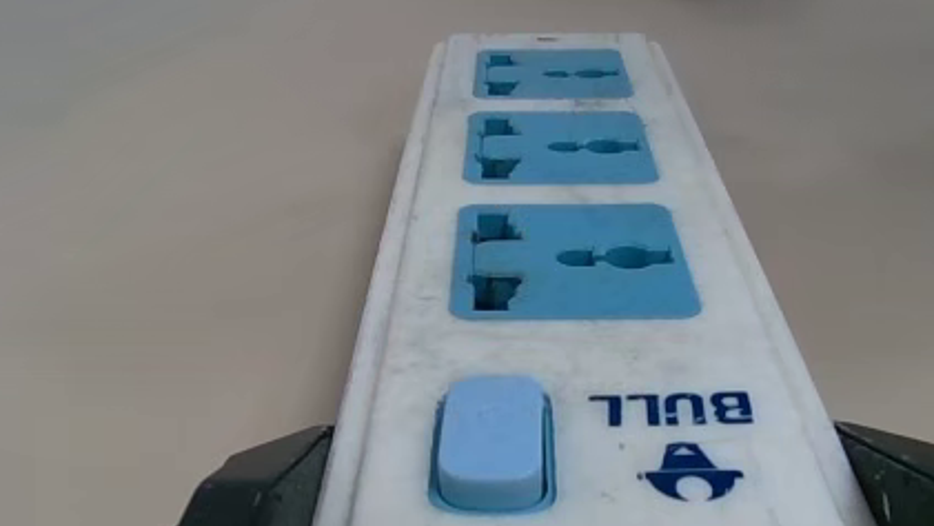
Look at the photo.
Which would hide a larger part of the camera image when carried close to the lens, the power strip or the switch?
the power strip
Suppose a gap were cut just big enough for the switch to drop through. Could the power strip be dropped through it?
no
